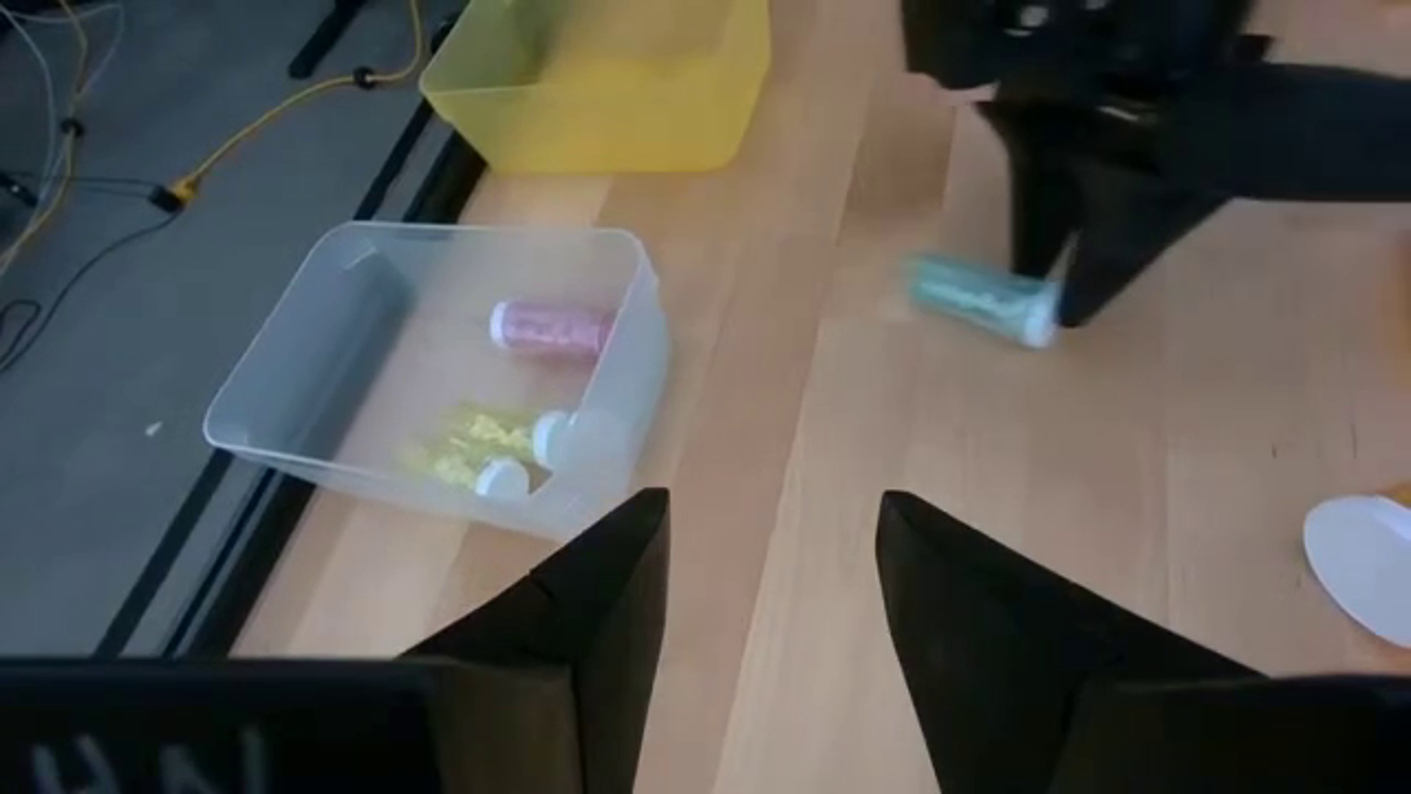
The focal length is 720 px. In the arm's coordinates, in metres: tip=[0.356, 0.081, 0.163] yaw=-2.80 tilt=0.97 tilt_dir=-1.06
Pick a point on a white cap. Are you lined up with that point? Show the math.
White cap: at (1359, 526)
Where the gripper would land, going straight down: (865, 729)
Error right in the picture ≈ 0.153 m
Error up in the picture ≈ 0.042 m
Picture right, in the arm's axes = (cos(yaw), sin(yaw)) = (cos(-2.80), sin(-2.80)) = (-0.942, -0.335)
Picture up, in the arm's axes = (-sin(yaw), cos(yaw)) = (0.335, -0.942)
Move = error right * picture right + error up * picture up = 0.153 * (-0.942, -0.335) + 0.042 * (0.335, -0.942) = (-0.130, -0.091) m
New position = tip + move = (0.356, 0.081) + (-0.130, -0.091) = (0.226, -0.010) m
Distance to move = sqrt((-0.130)^2 + (-0.091)^2) = 0.159 m
Lined up (within 0.02 m)? 0.159 >= 0.02, so no
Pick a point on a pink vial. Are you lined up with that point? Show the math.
Pink vial: at (536, 329)
Where the gripper would land, going straight down: (865, 729)
Error right in the picture ≈ -0.136 m
Error up in the picture ≈ 0.184 m
Picture right, in the arm's axes = (cos(yaw), sin(yaw)) = (cos(-2.80), sin(-2.80)) = (-0.942, -0.335)
Picture up, in the arm's axes = (-sin(yaw), cos(yaw)) = (0.335, -0.942)
Move = error right * picture right + error up * picture up = -0.136 * (-0.942, -0.335) + 0.184 * (0.335, -0.942) = (0.190, -0.128) m
New position = tip + move = (0.356, 0.081) + (0.190, -0.128) = (0.546, -0.047) m
Distance to move = sqrt(0.190^2 + (-0.128)^2) = 0.229 m
Lined up (within 0.02 m)? 0.229 >= 0.02, so no
